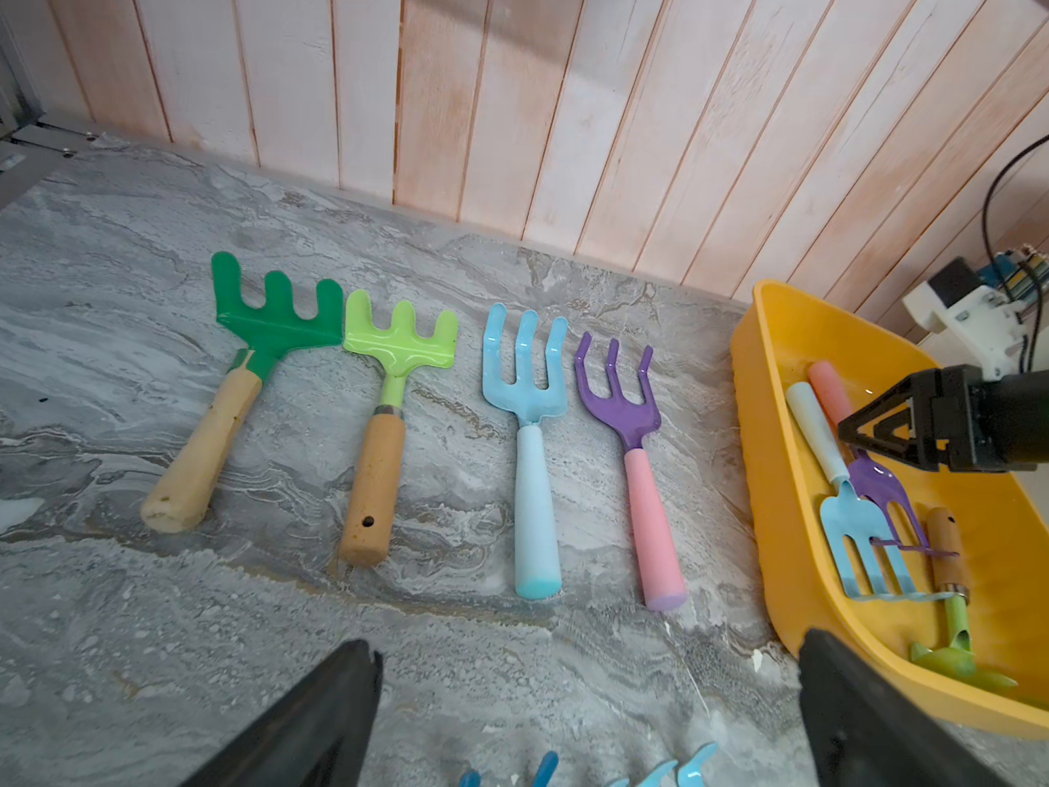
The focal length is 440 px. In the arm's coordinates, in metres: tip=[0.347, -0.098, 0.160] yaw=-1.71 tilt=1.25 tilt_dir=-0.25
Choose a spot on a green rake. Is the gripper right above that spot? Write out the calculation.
Green rake: pixel (949, 553)
Where the gripper would land: (475, 754)
Offset right in the picture ≈ 0.352 m
Offset up in the picture ≈ 0.133 m
Picture right, in the arm's axes = (cos(yaw), sin(yaw)) = (cos(-1.71), sin(-1.71)) = (-0.139, -0.990)
Picture up, in the arm's axes = (-sin(yaw), cos(yaw)) = (0.990, -0.139)
Move = offset right × picture right + offset up × picture up = 0.352 × (-0.139, -0.990) + 0.133 × (0.990, -0.139) = (0.083, -0.367) m
Target = tip + move = (0.347, -0.098) + (0.083, -0.367) = (0.430, -0.465) m
Length of the move = √(0.083² + (-0.367)²) = 0.376 m
Lined up (within 0.02 m)? 0.376 ≥ 0.02, so no
